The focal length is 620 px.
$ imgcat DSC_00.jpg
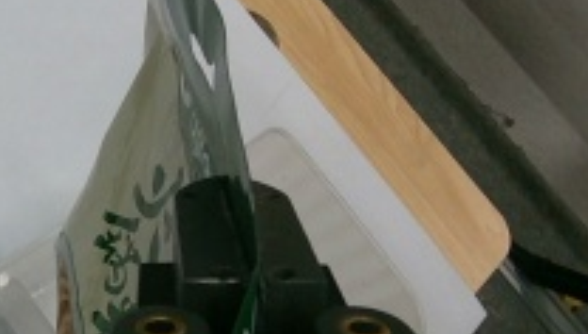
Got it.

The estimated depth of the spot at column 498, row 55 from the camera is 159.4cm.
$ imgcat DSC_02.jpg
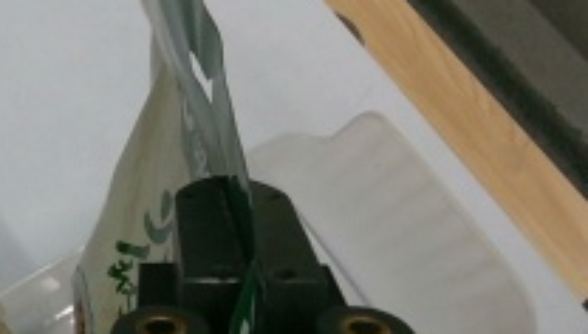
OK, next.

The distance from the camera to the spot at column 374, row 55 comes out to 47.6cm.
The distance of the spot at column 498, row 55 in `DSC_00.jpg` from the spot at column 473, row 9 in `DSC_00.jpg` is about 12.9cm.
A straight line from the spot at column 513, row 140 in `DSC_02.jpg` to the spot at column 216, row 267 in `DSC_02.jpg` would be 44.2cm long.
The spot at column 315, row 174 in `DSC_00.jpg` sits 30.6cm from the camera.
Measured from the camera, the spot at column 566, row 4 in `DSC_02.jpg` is 163.9cm away.
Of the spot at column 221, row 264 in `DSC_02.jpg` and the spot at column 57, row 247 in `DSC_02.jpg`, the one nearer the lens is the spot at column 221, row 264 in `DSC_02.jpg`.
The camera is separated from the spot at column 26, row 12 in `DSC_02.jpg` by 35.1cm.
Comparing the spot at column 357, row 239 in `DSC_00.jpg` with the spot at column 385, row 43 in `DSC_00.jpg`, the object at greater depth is the spot at column 385, row 43 in `DSC_00.jpg`.
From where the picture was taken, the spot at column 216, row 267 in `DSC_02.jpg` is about 8.3cm away.
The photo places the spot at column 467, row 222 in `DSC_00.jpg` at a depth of 49.3cm.
